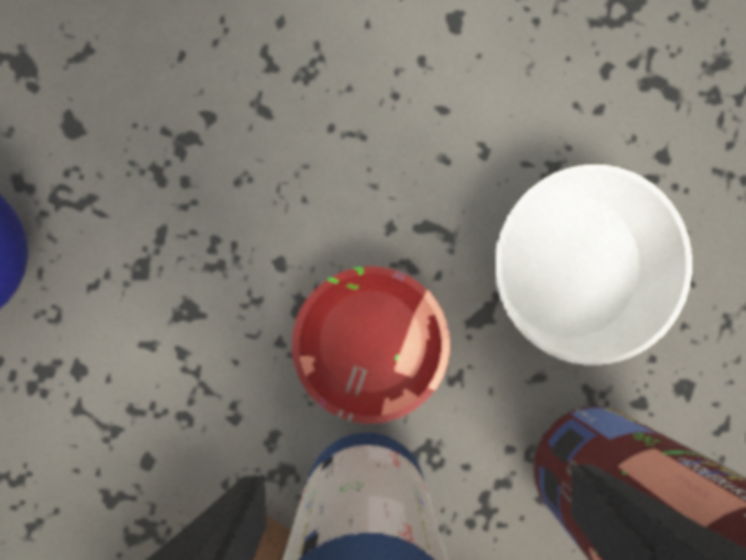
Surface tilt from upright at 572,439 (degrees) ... 0
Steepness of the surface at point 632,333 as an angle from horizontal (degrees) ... 73
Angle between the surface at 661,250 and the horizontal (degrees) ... 71
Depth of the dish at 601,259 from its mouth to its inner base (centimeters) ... 1.9
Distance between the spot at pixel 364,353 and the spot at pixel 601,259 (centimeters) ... 10.8
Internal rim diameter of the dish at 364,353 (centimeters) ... 5.7
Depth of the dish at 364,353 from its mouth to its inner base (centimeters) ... 1.1
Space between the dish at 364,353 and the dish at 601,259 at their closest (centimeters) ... 2.3
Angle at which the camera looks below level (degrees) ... 89
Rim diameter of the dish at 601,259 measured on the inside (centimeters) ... 7.2
